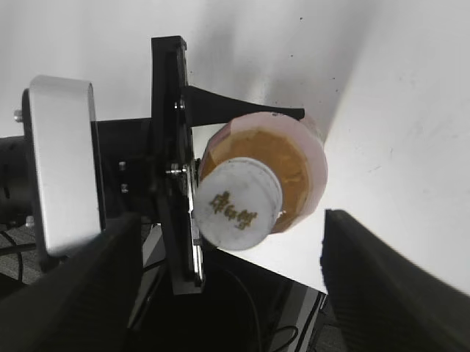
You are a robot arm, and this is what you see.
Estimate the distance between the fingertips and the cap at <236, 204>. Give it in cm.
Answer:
1.6 cm
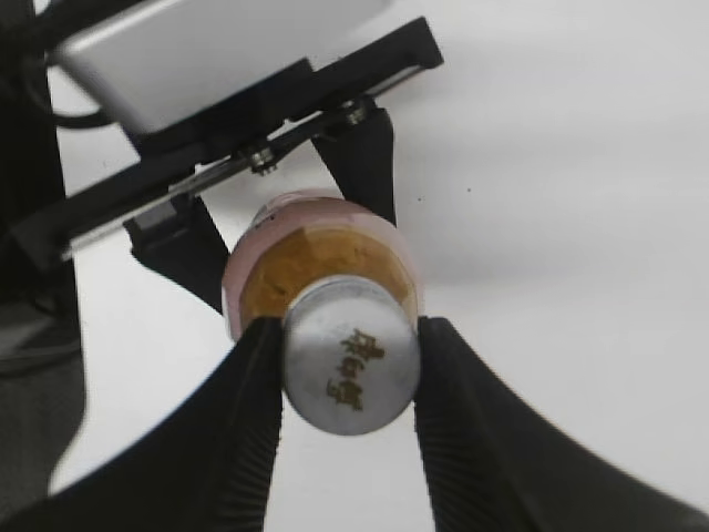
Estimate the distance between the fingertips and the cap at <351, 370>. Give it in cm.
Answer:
2.5 cm
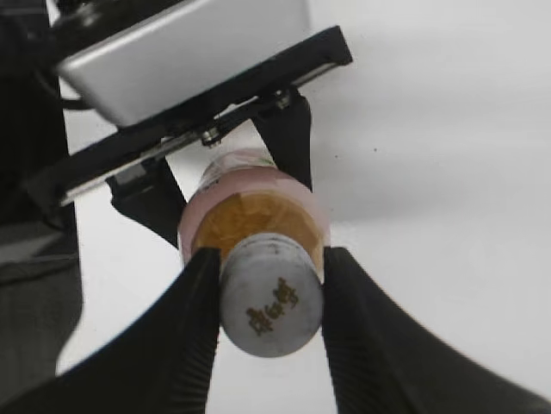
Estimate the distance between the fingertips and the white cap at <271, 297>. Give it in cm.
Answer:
2.0 cm
